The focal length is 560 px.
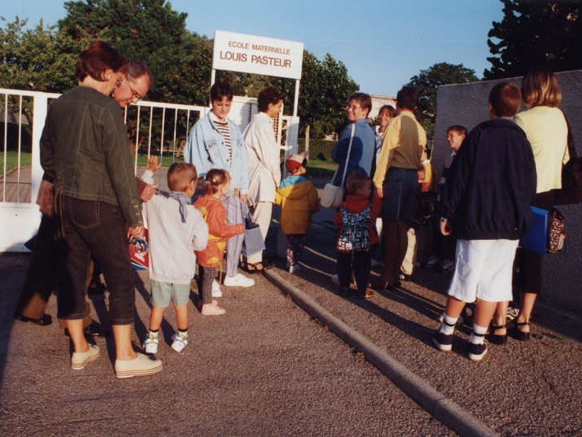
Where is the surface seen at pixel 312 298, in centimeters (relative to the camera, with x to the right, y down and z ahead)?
(22, 82, 572)

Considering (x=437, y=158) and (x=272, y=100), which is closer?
(x=272, y=100)

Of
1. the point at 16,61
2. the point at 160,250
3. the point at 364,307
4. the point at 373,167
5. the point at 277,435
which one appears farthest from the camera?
the point at 16,61

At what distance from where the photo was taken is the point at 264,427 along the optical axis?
327cm

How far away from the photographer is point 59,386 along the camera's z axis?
363 cm

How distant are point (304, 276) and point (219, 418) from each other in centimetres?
346

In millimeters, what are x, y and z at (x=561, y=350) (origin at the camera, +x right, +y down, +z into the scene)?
(2193, 1067, 4541)

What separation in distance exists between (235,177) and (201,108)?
1.77 m

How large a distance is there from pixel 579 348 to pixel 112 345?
376 cm

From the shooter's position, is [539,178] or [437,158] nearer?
[539,178]

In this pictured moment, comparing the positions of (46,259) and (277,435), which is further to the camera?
(46,259)

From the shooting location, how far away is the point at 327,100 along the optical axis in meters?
34.2

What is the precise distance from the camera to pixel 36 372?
381 cm

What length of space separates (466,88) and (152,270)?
4947mm

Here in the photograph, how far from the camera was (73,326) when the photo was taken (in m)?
3.81

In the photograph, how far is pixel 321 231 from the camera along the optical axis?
10.2 metres

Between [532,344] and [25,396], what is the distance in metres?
3.83

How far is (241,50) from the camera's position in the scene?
949 cm

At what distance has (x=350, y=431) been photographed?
10.7 ft

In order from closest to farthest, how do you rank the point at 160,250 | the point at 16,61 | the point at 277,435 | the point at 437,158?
the point at 277,435 < the point at 160,250 < the point at 437,158 < the point at 16,61

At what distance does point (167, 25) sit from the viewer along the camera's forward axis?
1651 inches

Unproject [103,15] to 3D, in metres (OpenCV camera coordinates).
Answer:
(-13.54, -14.69, 40.30)

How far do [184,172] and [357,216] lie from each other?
203 centimetres
